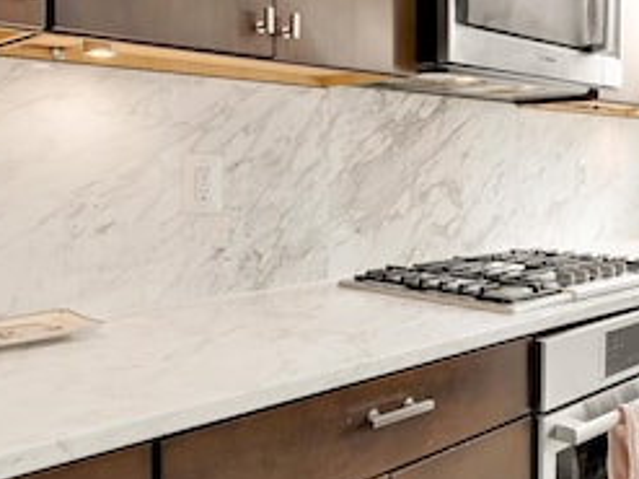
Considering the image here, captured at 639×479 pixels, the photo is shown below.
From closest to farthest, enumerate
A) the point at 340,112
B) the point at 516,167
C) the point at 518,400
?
the point at 518,400 → the point at 340,112 → the point at 516,167

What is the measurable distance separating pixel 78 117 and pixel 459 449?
956 millimetres

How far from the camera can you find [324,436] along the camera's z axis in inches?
49.0

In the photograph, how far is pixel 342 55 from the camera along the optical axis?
1.62 meters

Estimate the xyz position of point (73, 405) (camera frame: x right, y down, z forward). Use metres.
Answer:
(-0.29, 0.20, 1.09)

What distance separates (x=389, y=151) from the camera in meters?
2.18

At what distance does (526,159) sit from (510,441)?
126cm

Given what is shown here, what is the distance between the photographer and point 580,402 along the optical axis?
5.50 ft

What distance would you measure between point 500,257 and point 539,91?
485 mm

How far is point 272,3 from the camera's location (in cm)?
150

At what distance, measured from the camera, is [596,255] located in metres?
2.37

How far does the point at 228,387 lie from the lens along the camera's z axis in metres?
1.16

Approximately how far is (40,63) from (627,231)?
226cm

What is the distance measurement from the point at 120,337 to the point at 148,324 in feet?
0.39

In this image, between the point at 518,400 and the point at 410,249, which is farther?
the point at 410,249

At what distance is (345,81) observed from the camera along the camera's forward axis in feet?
6.25

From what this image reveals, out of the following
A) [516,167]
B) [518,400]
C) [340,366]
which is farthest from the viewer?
[516,167]

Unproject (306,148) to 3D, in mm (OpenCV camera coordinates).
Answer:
(-22, -223, 1998)

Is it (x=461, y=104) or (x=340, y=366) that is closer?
(x=340, y=366)

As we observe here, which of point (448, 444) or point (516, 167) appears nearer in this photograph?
point (448, 444)

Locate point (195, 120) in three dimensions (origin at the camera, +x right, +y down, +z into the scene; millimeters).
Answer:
(-257, -261, 1813)

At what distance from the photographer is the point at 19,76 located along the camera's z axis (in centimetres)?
159

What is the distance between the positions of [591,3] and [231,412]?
5.05 feet
